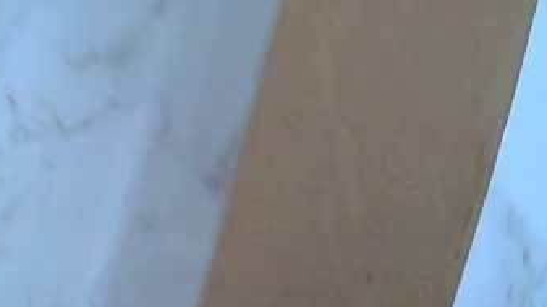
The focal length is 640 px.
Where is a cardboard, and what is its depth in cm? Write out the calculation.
Pixel: (397, 54)
Endpoints: (230, 202), (461, 264)
Apparent size = sqrt((461 - 230)^2 + (264 - 202)^2) = 239 px
True size: about 4.9 cm
Distance = focal length * true size / apparent size = 640 * 4.9 / 239 = 13.1 cm
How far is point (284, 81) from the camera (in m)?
0.13
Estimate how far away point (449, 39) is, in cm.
13.0
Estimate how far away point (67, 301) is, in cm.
34.1
